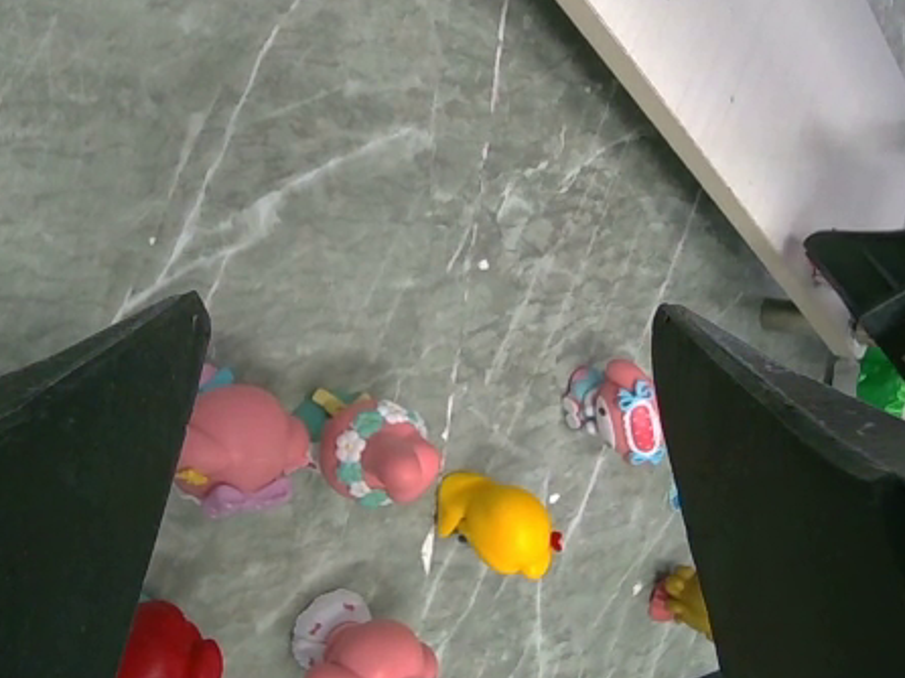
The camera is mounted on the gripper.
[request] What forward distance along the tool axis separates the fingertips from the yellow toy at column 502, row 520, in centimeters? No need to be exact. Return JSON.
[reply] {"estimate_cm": 4}
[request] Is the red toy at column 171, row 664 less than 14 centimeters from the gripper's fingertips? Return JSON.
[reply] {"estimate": false}
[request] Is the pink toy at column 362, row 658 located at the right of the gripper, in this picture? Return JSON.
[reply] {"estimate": false}
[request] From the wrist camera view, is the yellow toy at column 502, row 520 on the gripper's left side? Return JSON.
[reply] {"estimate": false}
